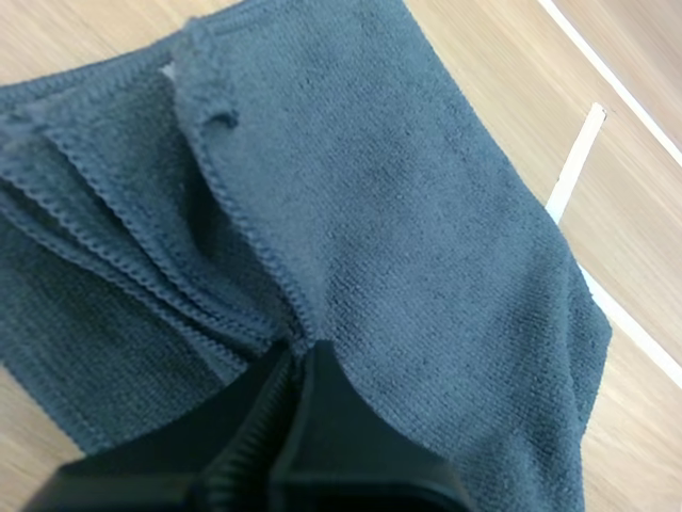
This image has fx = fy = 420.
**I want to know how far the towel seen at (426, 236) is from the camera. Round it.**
roughly 7 in

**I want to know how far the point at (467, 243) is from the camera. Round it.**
roughly 7 in

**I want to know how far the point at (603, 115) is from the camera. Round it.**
roughly 11 in

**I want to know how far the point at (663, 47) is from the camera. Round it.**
roughly 14 in

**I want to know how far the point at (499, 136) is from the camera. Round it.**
roughly 9 in

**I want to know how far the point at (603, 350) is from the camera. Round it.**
roughly 8 in

